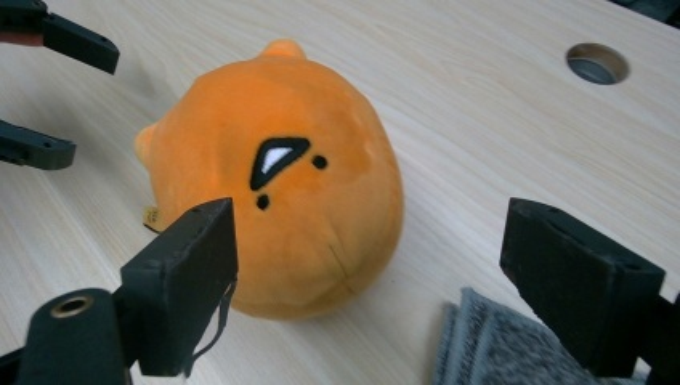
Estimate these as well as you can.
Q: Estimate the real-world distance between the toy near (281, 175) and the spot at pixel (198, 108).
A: 5.8 centimeters
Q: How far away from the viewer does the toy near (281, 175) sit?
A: 13.2 centimeters
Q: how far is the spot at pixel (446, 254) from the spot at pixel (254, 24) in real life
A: 26.8 centimeters
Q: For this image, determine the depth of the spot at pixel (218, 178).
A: 14.2 centimeters
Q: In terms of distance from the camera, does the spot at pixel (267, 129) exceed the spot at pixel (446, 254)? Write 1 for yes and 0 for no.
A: 0
